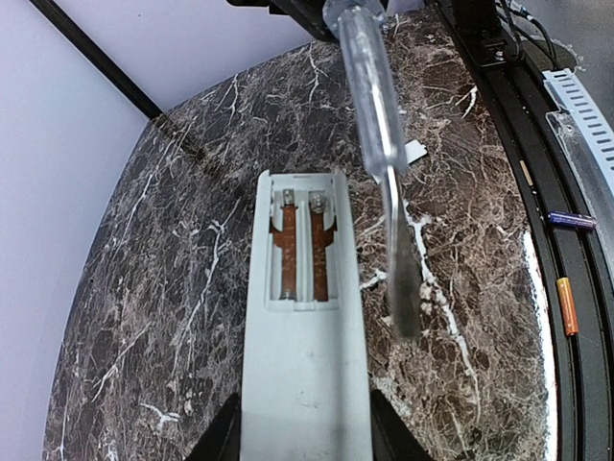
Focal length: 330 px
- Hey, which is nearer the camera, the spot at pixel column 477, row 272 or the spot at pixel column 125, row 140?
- Closer: the spot at pixel column 477, row 272
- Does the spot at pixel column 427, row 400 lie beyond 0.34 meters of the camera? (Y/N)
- N
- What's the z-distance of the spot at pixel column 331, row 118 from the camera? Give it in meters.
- About 0.41 meters.
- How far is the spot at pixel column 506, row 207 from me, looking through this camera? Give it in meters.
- Estimated at 0.24 meters.
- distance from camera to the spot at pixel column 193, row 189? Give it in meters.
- Around 0.48 meters.
